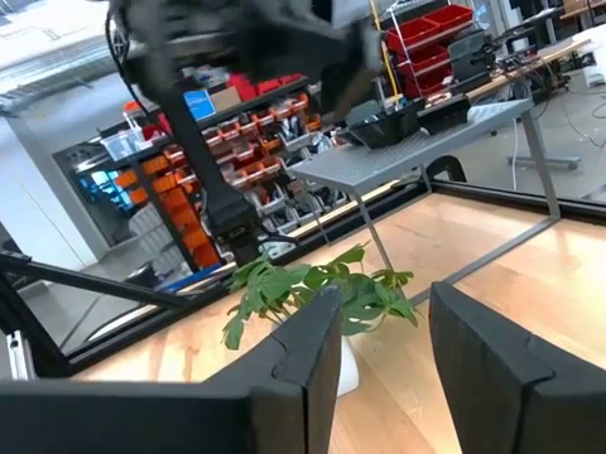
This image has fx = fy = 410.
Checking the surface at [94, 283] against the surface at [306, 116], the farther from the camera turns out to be the surface at [306, 116].
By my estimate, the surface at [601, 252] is 0.377 m from the camera.
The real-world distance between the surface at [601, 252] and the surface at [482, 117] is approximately 0.186 m.
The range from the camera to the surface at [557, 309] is 0.337 m.
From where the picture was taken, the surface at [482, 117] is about 0.436 m away.
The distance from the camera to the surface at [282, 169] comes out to 2.304 m.
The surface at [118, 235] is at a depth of 4.671 m.
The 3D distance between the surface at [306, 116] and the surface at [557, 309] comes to 2.073 m.
